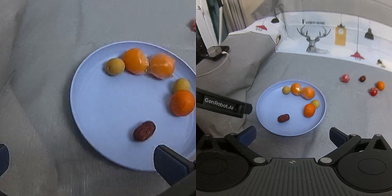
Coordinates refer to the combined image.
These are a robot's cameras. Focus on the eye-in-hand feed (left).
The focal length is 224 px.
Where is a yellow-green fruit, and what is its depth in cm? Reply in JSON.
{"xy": [115, 67], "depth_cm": 32.2}
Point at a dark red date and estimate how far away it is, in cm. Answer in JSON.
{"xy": [144, 131], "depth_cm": 27.1}
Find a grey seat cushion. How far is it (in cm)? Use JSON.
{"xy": [60, 17], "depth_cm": 39.9}
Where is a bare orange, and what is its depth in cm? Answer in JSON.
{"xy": [182, 103], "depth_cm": 28.6}
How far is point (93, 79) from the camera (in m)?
0.322
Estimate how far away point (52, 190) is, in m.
0.227
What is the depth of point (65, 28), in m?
0.384
